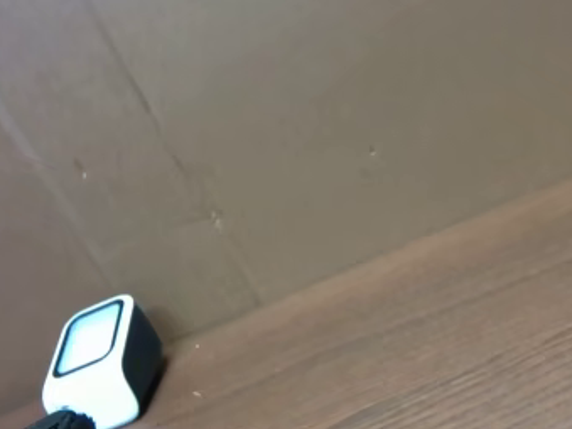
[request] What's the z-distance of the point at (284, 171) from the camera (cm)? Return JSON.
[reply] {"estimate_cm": 62.2}
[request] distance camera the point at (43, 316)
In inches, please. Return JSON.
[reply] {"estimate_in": 27.8}
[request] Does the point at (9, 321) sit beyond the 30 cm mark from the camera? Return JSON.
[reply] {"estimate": true}
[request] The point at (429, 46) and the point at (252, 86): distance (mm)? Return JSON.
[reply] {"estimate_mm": 191}
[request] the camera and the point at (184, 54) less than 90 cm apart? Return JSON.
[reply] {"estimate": true}
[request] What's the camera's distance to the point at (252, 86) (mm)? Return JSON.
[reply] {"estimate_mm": 595}
